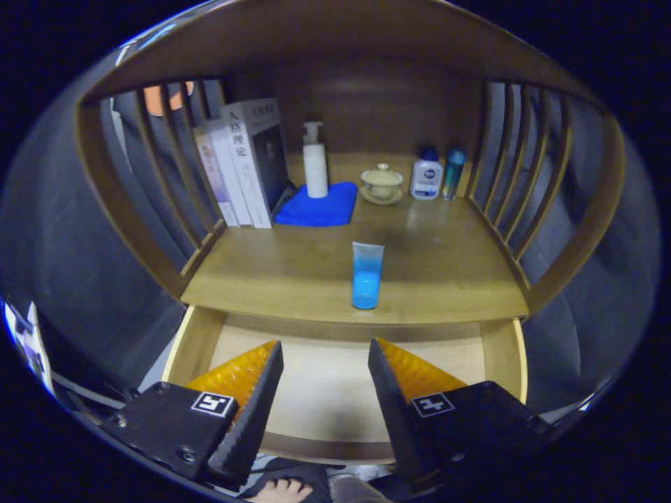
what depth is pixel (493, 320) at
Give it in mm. The camera is 232 millimeters from pixel (493, 320).
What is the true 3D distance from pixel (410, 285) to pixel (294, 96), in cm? Roughly 43.5 centimeters.
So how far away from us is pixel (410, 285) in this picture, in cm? Close to 28.6 centimeters.
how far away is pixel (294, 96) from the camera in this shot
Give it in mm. About 324 millimeters from the camera.
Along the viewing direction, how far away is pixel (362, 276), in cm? I'd say 26.8 centimeters.
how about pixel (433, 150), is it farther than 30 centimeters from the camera yes
